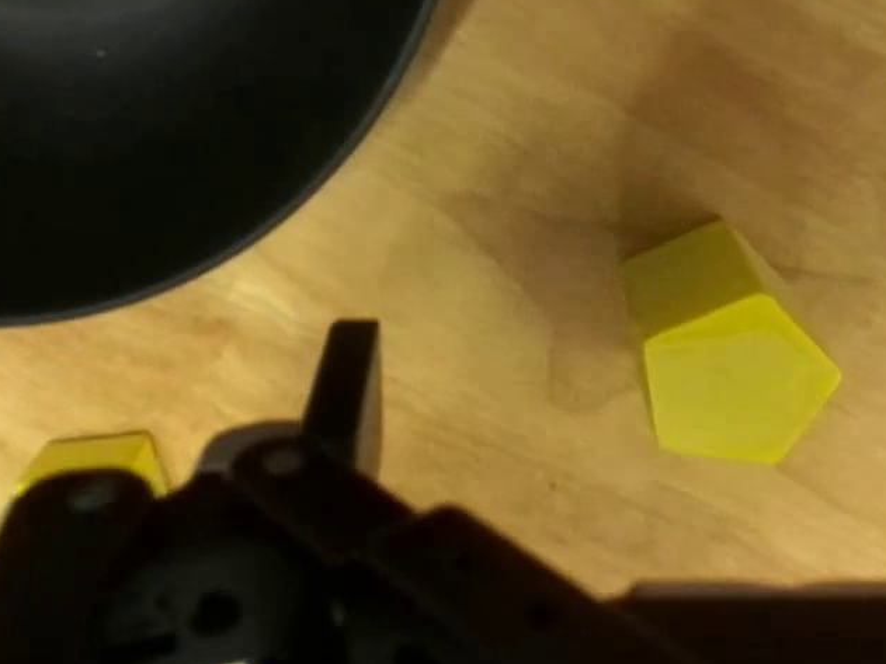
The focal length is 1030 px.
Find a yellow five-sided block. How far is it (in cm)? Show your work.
Pixel: (739, 381)
Opposite edges: (644, 252), (783, 458)
Size in pixels = sqrt((783 - 644)**2 + (458 - 252)**2) = 249 px
Real size ~ 5.2 cm
Depth = focal length * real size / size in pixels = 1030 * 5.2 / 249 = 21.5 cm
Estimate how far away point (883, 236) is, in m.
0.233
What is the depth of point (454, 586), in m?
0.087
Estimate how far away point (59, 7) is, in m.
0.212
